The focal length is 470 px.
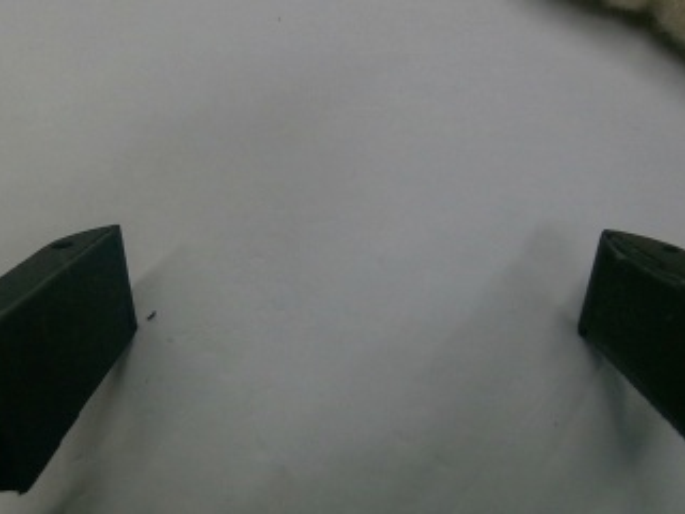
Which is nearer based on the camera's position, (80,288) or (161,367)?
(80,288)

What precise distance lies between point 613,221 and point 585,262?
1.4 cm

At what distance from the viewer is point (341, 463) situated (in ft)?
0.28

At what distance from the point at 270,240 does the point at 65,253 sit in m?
0.04

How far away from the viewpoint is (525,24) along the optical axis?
137 mm

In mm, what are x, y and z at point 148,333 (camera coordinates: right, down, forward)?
(-40, 16, 95)

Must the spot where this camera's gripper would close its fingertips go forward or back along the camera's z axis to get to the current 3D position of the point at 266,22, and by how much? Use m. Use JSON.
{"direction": "forward", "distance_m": 0.019}

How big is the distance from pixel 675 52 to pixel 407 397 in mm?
128

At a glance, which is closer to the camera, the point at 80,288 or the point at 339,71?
the point at 80,288

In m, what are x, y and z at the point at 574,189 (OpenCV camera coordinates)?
(0.057, -0.016, 0.115)

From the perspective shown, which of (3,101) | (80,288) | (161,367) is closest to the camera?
(80,288)

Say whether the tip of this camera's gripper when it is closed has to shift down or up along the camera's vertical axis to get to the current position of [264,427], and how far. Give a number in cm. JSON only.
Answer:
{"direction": "down", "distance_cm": 3.1}

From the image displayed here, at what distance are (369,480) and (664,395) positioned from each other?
0.05 meters

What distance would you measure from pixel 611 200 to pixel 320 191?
2.78 inches

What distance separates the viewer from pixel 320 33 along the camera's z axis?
131 millimetres

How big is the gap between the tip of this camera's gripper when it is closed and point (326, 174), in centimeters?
2.4

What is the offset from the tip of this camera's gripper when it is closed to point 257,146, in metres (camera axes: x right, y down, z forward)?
(-0.027, -0.029, 0.003)

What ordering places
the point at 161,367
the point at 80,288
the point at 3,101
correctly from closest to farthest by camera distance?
the point at 80,288 → the point at 161,367 → the point at 3,101

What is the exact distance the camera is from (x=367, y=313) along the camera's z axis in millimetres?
99

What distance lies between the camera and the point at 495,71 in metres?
0.13

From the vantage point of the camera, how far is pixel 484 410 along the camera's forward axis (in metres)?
0.09

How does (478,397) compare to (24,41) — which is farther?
(24,41)

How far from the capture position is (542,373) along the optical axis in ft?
0.32

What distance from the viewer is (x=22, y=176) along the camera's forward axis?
0.11m

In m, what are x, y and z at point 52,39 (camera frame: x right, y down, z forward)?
(-0.080, -0.060, 0.125)

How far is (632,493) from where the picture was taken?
8.7 centimetres
